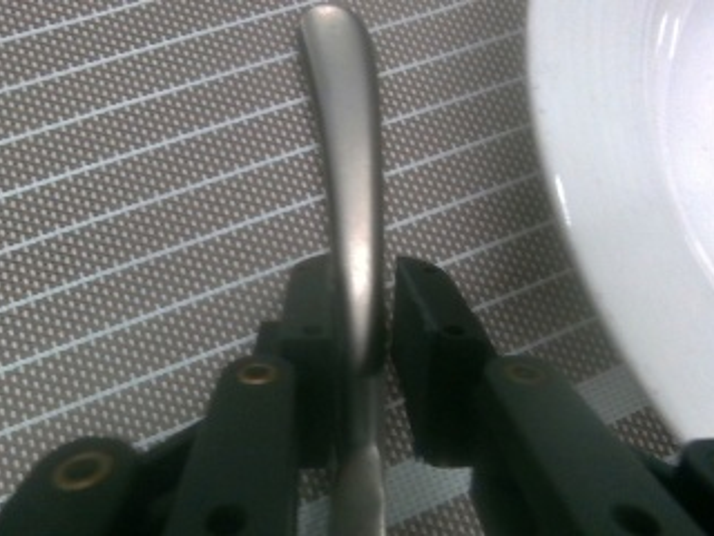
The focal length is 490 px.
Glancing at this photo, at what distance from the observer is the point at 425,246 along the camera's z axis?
0.12m

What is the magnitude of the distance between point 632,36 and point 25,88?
13.6 cm

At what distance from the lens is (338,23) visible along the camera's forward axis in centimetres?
11.5

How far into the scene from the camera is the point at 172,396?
10.2 cm

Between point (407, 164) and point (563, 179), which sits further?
point (407, 164)

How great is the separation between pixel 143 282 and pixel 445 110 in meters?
0.09

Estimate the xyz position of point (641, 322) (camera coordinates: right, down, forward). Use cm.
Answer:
(4.9, 0.9, 8.8)

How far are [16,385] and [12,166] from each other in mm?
50

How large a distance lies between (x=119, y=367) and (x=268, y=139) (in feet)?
0.21

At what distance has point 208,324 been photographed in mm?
106

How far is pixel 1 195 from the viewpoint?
104 millimetres

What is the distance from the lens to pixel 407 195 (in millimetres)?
119

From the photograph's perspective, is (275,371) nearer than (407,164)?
Yes

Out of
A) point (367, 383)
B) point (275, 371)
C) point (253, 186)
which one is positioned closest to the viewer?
point (275, 371)

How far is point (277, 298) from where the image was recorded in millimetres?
110

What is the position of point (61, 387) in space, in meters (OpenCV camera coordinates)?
(-0.064, 0.026, 0.099)

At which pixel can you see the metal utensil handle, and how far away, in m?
[351, 188], 0.103 m

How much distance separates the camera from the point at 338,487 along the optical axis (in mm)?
87
